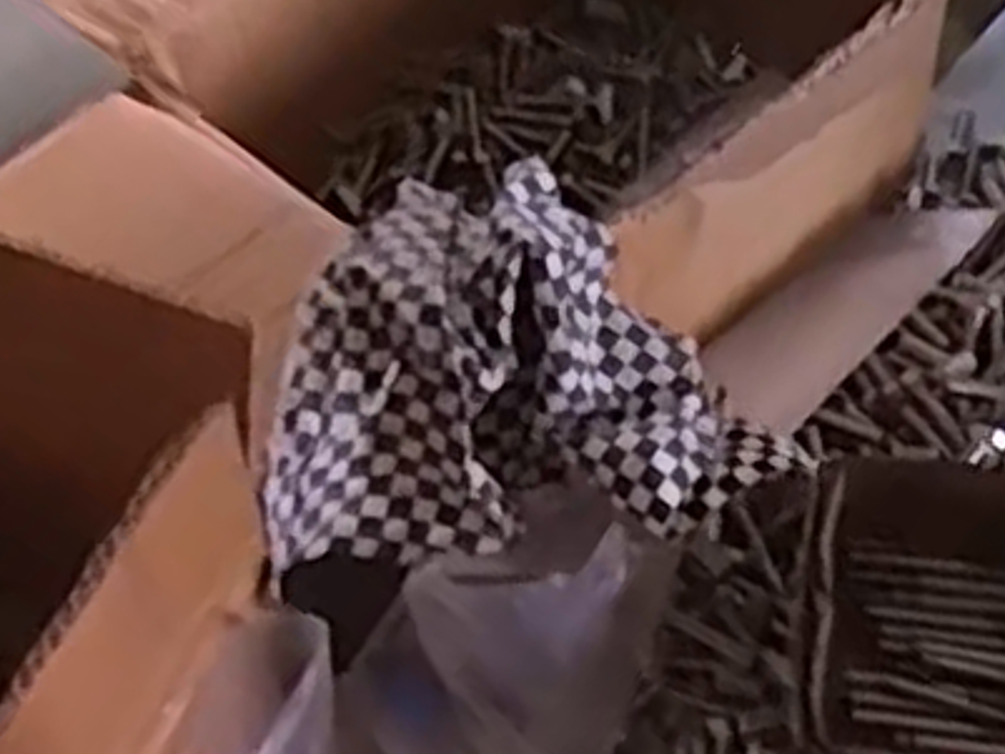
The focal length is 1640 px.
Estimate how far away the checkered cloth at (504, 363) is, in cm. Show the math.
Edges: (264, 461), (811, 461)
True span ≈ 22.7 cm
Span in the image = 811 − 264 = 547 px
Depth = focal length × true span / span in the image = 1640 × 22.7 / 547 = 68.1 cm
